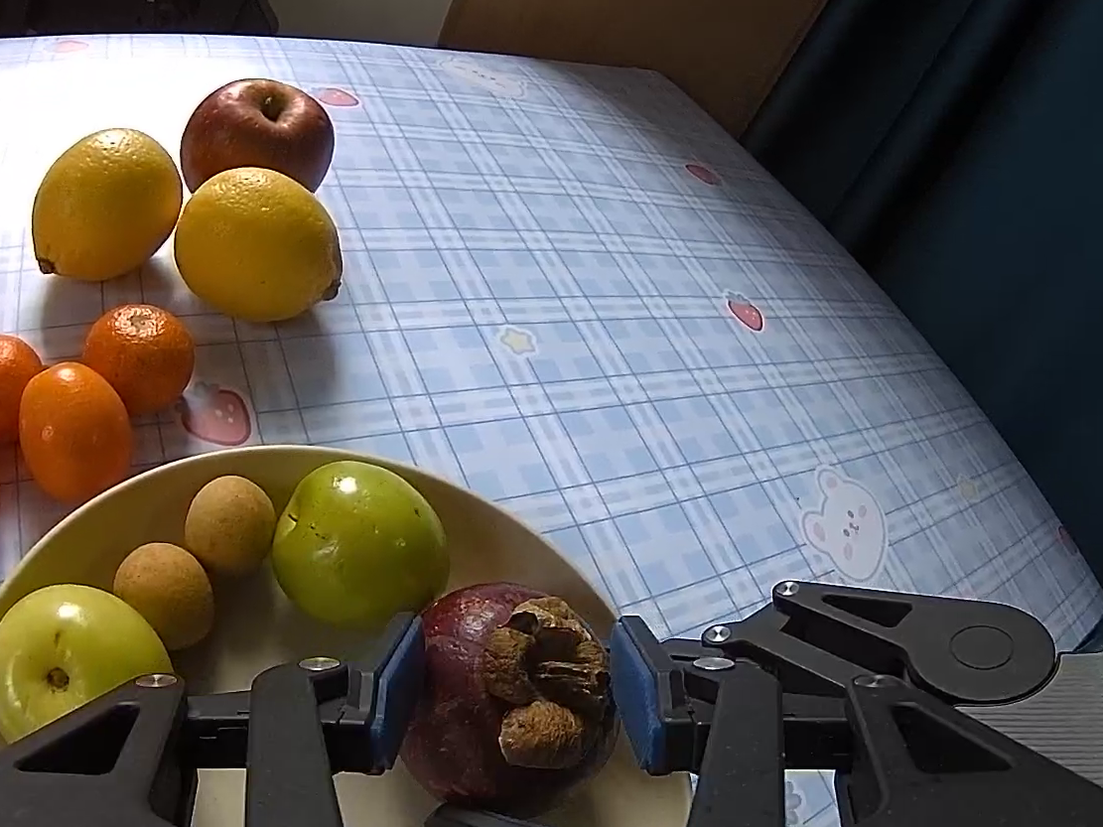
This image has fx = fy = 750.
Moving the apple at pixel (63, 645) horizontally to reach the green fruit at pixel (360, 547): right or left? right
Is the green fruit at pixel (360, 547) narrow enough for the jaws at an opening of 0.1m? yes
